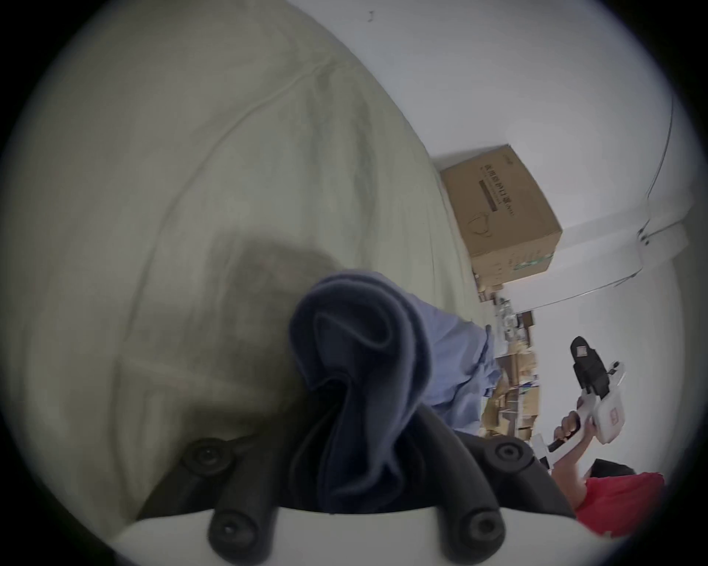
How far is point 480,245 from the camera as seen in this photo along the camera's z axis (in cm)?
85.9

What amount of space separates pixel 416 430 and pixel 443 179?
1.314 metres

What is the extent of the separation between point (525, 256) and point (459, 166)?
639 millimetres

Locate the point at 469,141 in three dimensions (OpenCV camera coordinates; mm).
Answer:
(630, -782, 865)

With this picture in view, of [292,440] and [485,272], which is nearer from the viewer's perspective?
[292,440]

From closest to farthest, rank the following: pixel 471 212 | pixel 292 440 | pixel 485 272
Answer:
pixel 292 440
pixel 471 212
pixel 485 272

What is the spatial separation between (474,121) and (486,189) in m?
0.372

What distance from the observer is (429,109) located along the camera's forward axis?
2.361ft

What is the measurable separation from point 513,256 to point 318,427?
1128 mm

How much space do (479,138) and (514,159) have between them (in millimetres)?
232

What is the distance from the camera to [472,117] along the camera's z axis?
0.716 metres

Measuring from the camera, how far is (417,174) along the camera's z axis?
1.272 ft

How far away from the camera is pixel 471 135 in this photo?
82.6cm

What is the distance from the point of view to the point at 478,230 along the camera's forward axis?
880 millimetres

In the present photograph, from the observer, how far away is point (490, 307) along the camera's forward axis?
0.900 m

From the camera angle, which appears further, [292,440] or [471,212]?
[471,212]

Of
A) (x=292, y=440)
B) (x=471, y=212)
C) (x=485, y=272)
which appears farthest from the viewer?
(x=485, y=272)

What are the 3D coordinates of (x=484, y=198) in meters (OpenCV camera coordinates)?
(0.669, -0.438, 0.887)

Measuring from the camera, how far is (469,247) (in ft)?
2.931

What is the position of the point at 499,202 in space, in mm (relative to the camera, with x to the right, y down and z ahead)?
(721, -408, 833)

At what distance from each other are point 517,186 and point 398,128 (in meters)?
0.802

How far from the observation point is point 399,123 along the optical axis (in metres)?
0.492
